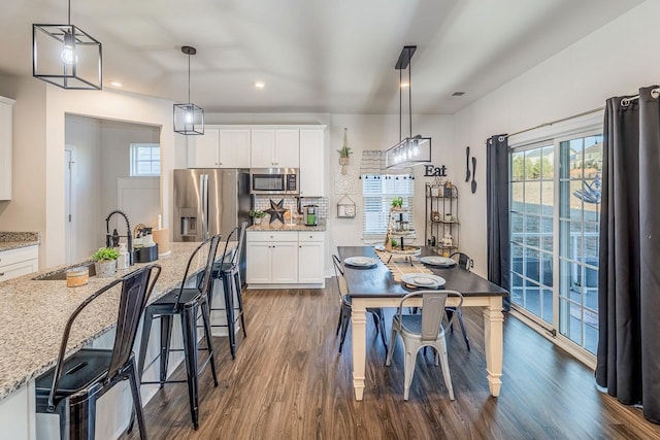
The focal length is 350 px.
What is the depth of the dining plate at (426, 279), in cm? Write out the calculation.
Endpoints: (401, 279), (445, 282)
Real span ≈ 31.3 cm
Span in pixels = √((445 - 401)² + (282 - 279)²) = 44 px
Depth = focal length × real span / span in pixels = 350 × 31.3 / 44 = 249.0 cm
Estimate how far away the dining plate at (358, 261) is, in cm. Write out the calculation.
Endpoints: (343, 262), (378, 262)
Real span ≈ 31.0 cm
Span in pixels = 378 - 343 = 35 px
Depth = focal length × real span / span in pixels = 350 × 31.0 / 35 = 310.0 cm
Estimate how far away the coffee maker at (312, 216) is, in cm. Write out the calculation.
Endpoints: (311, 204), (311, 226)
Real span ≈ 33.2 cm
Span in pixels = 226 - 204 = 22 px
Depth = focal length × real span / span in pixels = 350 × 33.2 / 22 = 528.2 cm
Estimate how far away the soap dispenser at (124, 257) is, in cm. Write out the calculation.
Endpoints: (123, 242), (123, 269)
Real span ≈ 18.0 cm
Span in pixels = 269 - 242 = 27 px
Depth = focal length × real span / span in pixels = 350 × 18.0 / 27 = 233.3 cm
